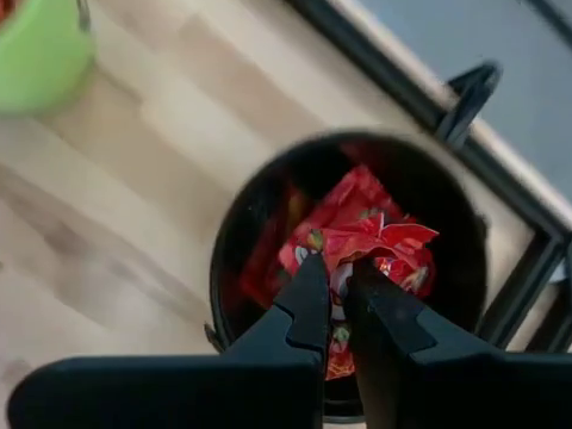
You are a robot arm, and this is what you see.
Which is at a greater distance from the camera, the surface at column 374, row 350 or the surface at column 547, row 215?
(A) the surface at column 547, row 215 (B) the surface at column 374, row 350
A
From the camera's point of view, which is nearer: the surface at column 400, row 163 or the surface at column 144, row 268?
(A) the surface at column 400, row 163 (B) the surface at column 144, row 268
A
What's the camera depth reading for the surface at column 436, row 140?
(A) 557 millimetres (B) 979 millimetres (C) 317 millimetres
C
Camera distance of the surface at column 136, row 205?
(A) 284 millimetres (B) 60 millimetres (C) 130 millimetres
A
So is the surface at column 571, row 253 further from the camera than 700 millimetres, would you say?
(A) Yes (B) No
B
